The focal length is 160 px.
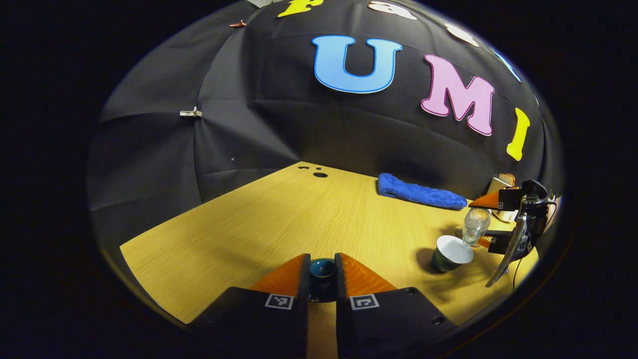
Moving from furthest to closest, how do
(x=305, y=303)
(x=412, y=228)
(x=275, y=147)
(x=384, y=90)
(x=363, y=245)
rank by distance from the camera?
1. (x=275, y=147)
2. (x=384, y=90)
3. (x=412, y=228)
4. (x=363, y=245)
5. (x=305, y=303)

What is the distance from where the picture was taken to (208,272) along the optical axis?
128 millimetres

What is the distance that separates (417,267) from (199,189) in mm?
736

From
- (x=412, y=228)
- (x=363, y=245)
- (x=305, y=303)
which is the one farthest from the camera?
(x=412, y=228)

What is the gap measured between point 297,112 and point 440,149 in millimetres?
583

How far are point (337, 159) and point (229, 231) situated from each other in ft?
1.70

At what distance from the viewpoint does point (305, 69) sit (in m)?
0.46

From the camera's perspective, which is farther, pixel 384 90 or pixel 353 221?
pixel 384 90

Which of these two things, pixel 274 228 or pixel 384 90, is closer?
pixel 274 228

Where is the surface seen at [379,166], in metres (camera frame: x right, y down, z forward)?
(0.238, -0.074, 0.595)

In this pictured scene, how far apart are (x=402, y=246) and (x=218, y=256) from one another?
0.29 meters

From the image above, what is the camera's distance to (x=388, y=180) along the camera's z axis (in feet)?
1.84

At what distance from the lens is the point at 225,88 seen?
1.562ft

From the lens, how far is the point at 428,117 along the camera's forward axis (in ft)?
1.38

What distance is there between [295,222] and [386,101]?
519 mm

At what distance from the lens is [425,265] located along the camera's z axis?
0.594 ft

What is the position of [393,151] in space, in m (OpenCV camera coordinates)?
(0.277, -0.133, 0.540)

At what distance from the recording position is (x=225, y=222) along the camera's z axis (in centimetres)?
23.3

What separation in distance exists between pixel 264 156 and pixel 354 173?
0.40 metres

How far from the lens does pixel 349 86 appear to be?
0.45 metres

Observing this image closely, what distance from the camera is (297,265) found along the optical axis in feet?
0.37

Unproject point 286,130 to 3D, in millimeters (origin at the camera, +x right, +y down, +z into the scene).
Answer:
(-138, -255, 634)

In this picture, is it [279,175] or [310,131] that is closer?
[279,175]
